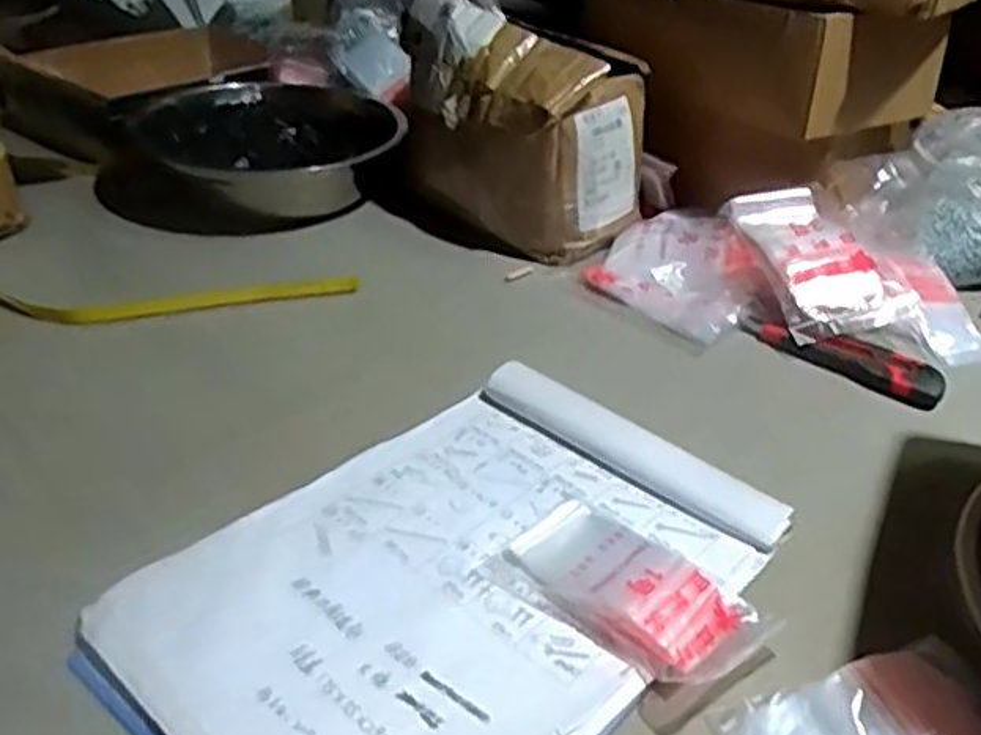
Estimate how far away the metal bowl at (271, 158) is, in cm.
89.0
